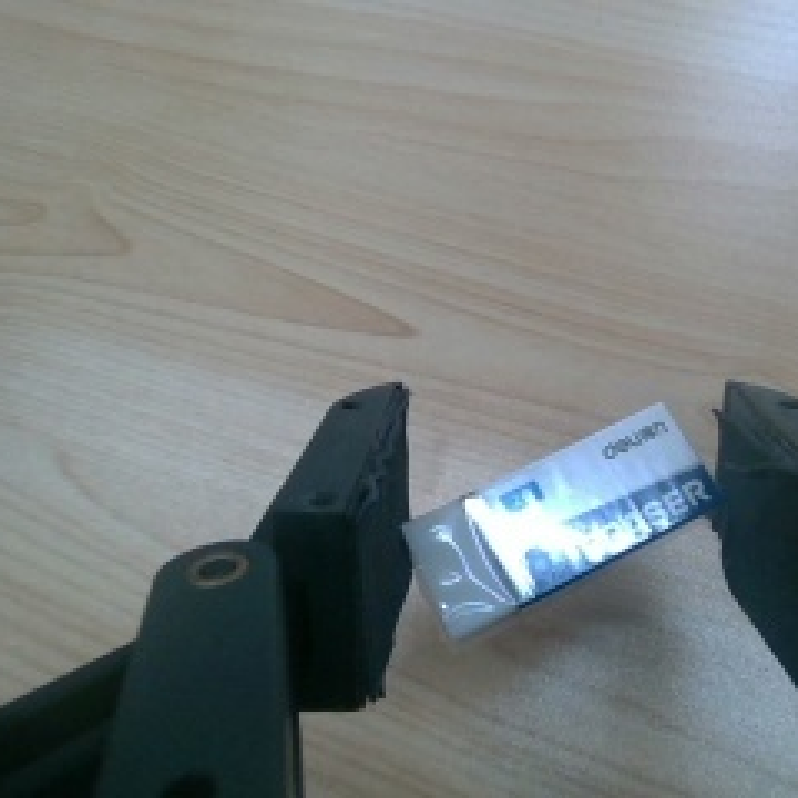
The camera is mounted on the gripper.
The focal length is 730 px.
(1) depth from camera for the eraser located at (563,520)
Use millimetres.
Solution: The eraser located at (563,520) sits about 92 millimetres away.
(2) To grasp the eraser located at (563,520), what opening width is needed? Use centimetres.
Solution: I'd estimate 1.5 centimetres.
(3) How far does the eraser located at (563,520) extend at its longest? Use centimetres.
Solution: Around 4.0 centimetres long.
